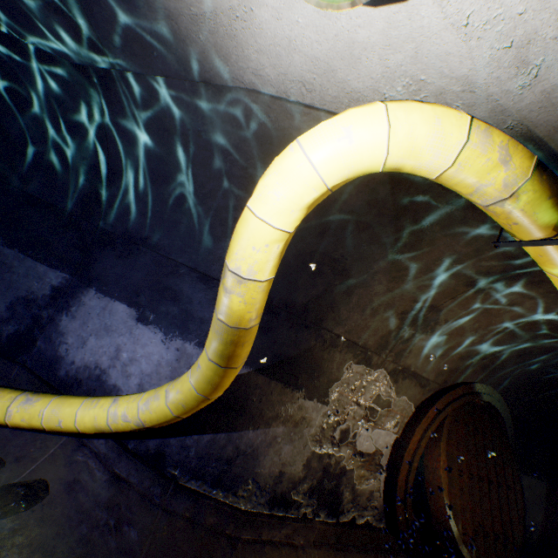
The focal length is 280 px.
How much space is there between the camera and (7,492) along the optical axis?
297 centimetres

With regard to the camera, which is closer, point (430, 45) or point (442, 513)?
point (430, 45)

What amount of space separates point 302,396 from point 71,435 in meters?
3.20

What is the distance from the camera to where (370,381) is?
13.8 feet

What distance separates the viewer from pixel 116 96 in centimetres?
346

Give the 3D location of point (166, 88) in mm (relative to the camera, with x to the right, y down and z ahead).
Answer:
(-1211, -2043, 2992)

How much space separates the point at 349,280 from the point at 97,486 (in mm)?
3935

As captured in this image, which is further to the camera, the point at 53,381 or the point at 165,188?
the point at 53,381

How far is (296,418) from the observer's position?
12.4ft

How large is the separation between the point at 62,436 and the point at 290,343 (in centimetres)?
334

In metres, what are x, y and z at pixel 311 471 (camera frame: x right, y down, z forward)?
(0.46, 2.72, 3.95)

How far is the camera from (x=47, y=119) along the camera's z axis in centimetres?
418

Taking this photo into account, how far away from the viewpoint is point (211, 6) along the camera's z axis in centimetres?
182

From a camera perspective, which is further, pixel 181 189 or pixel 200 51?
pixel 181 189

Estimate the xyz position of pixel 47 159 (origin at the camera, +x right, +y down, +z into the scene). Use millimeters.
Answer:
(-3753, -1930, 4523)

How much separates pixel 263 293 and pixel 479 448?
17.6ft

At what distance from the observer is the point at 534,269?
3109 millimetres

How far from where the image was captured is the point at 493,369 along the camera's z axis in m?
4.87

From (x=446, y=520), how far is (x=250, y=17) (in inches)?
237

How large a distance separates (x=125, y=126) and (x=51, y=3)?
1379mm

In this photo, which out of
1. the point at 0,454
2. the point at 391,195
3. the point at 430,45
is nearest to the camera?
the point at 430,45

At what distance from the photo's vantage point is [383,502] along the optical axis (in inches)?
179

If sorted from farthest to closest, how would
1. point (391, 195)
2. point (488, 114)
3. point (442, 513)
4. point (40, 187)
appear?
point (40, 187) → point (442, 513) → point (391, 195) → point (488, 114)
